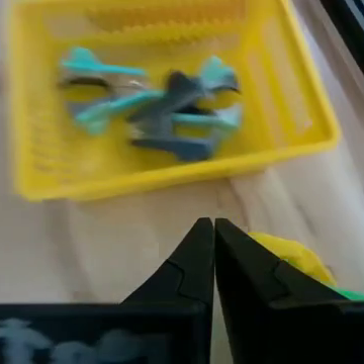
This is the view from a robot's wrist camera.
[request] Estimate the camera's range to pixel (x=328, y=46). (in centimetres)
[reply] 25.1 centimetres, roughly.
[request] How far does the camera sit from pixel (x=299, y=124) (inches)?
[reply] 7.3 inches or so.
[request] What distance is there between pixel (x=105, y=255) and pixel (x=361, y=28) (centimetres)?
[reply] About 24.3 centimetres, straight-line.
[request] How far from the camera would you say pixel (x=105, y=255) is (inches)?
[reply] Estimated at 7.5 inches.
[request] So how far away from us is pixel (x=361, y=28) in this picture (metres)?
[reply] 0.240 metres or so.
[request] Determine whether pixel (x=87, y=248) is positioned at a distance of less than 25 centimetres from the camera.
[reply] Yes
